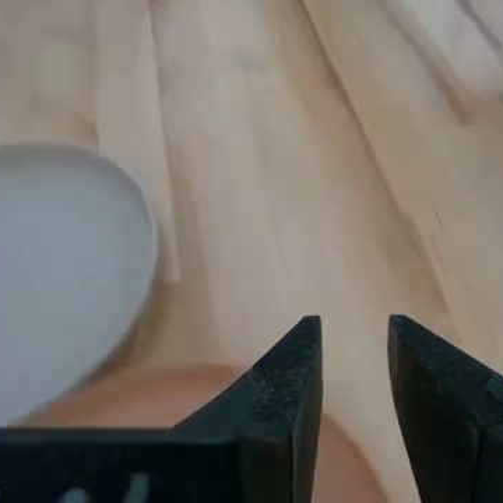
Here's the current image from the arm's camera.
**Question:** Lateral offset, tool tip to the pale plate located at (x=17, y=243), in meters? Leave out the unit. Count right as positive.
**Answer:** -0.191

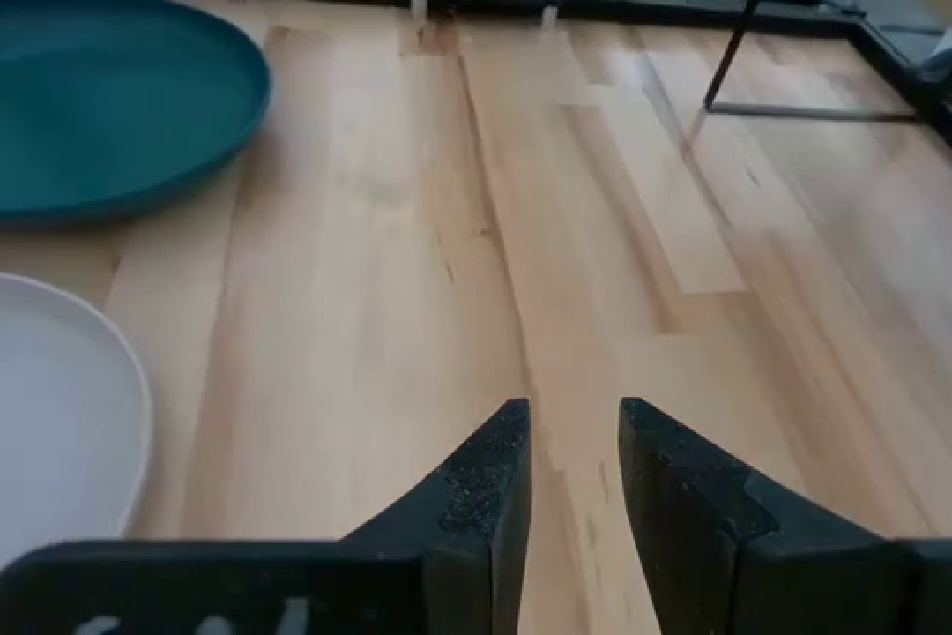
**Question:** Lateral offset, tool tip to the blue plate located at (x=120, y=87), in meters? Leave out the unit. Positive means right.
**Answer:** -0.253

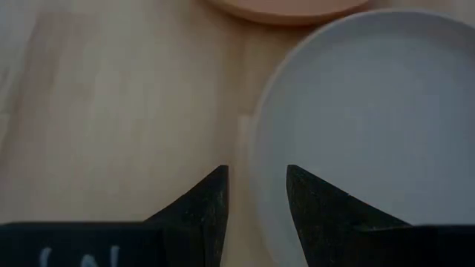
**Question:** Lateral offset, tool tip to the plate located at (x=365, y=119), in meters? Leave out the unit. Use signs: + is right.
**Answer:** 0.072

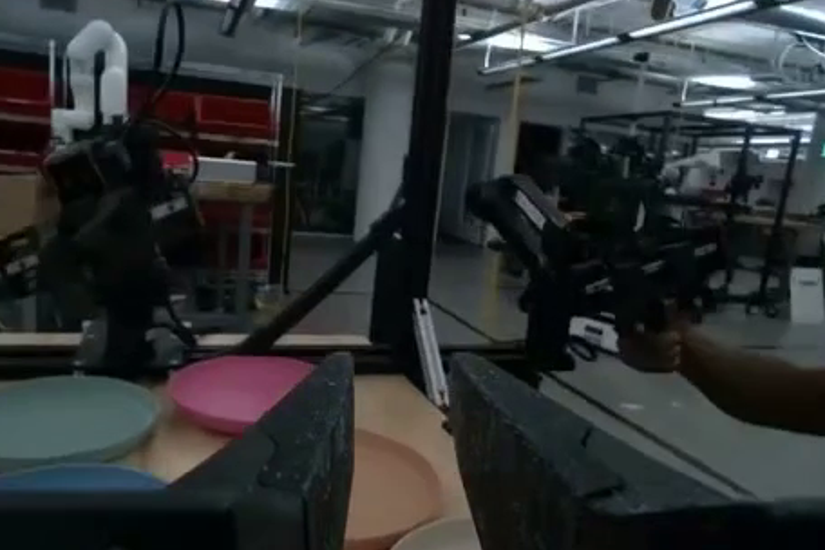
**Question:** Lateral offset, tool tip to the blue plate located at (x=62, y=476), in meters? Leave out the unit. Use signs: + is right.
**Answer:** -0.241

